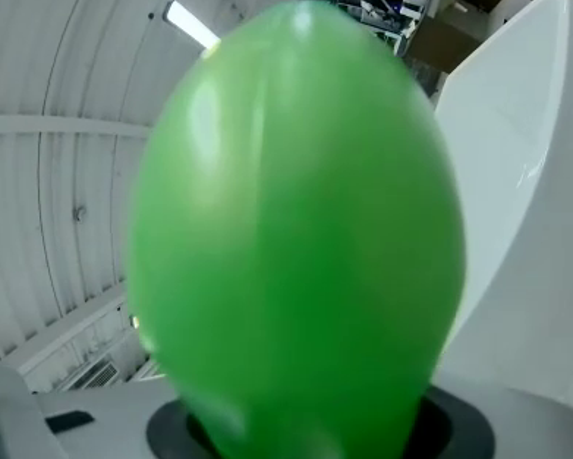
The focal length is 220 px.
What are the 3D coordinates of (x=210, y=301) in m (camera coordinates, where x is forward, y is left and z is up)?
(0.053, 0.019, -0.018)

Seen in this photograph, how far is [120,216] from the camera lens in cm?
216.2

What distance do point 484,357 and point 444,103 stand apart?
3.256 ft

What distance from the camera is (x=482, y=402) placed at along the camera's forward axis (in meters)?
0.324

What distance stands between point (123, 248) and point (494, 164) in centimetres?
306.7

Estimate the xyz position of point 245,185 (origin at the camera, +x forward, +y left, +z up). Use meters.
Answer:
(0.054, 0.010, 0.011)

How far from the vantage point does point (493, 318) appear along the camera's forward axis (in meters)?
0.278

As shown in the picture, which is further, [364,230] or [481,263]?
[481,263]

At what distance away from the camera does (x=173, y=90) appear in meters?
2.222

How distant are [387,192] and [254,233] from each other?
33 millimetres

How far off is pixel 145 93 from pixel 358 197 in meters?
2.711

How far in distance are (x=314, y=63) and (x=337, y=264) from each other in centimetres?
5.6

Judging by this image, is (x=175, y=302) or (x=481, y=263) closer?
(x=175, y=302)

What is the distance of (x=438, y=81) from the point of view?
2.537m

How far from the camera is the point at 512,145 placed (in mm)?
302

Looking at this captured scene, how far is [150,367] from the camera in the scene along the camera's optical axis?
2.894 meters

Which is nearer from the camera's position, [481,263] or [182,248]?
[182,248]

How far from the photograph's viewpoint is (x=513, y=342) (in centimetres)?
27.5

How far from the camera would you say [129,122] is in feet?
6.147

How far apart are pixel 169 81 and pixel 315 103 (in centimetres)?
290.8

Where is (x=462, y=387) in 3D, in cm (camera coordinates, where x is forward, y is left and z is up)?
(32.6, -38.3, -35.3)
